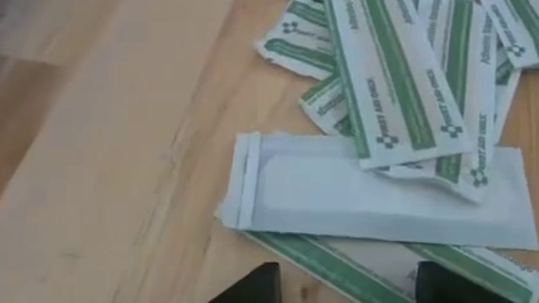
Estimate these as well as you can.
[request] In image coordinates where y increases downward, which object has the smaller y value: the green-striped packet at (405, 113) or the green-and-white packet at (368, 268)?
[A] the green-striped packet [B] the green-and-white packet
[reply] A
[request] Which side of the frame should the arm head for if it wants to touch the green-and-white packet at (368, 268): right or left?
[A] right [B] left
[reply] A
